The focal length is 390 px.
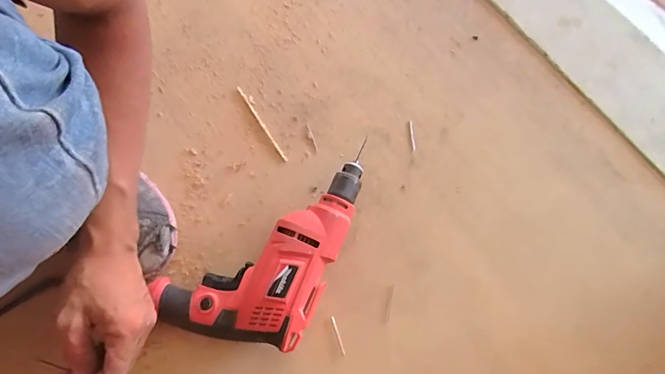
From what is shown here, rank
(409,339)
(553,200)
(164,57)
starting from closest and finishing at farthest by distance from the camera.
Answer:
(409,339) < (553,200) < (164,57)

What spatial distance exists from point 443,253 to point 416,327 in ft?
0.296

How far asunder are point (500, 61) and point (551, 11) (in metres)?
0.116

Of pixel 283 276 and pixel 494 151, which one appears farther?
pixel 494 151

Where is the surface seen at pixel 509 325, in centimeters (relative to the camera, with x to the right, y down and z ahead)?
(19.8, 15.5, 43.1)

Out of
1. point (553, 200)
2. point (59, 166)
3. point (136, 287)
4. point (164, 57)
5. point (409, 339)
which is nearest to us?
point (59, 166)

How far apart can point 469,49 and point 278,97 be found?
27.6cm

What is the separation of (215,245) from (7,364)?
0.832ft

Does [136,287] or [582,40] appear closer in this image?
[136,287]

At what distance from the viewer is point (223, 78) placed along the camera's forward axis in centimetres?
53.0

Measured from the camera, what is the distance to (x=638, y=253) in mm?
459

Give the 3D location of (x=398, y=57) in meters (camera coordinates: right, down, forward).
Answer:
(0.093, -0.184, 0.545)

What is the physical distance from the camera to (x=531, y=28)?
56.4 cm

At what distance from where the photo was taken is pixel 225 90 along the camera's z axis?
1.726ft

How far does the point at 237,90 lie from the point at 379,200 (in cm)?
24.4

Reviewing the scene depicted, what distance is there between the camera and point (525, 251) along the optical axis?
1.500 ft

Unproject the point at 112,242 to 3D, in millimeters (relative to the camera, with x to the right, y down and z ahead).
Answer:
(-210, 53, 368)

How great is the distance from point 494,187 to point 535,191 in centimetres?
4.9

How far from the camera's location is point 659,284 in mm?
450

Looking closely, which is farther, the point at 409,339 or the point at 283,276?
the point at 409,339

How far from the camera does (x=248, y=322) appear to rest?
0.387 metres

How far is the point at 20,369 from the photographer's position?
1.378 feet

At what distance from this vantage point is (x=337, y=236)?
40.9 cm
